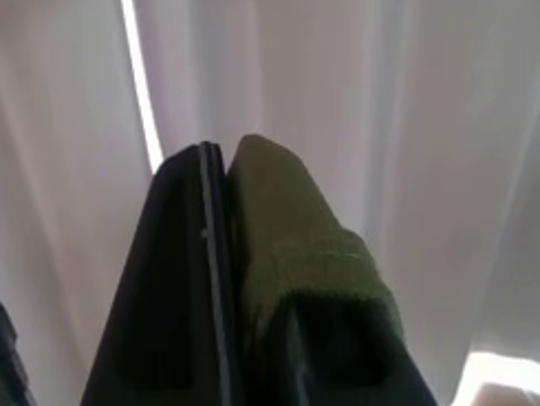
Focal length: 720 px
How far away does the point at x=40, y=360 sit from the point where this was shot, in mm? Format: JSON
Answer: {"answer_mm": 757}
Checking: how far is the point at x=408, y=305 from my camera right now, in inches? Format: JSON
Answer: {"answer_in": 36.5}
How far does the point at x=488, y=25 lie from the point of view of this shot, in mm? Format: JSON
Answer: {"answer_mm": 645}
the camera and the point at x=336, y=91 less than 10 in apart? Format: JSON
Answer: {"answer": false}
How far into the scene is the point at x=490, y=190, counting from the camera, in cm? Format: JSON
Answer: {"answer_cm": 80.7}
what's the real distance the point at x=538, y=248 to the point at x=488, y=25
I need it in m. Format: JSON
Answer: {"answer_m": 0.367}
